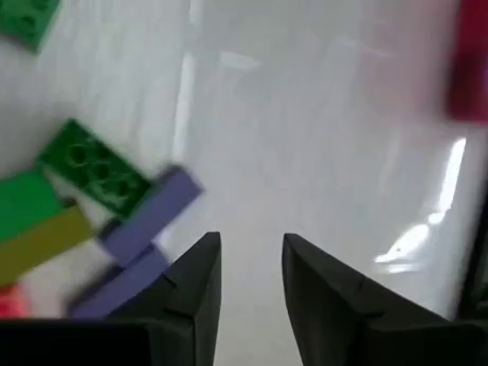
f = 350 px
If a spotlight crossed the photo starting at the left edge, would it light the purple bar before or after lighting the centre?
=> before
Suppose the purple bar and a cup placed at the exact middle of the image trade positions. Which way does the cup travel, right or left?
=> left
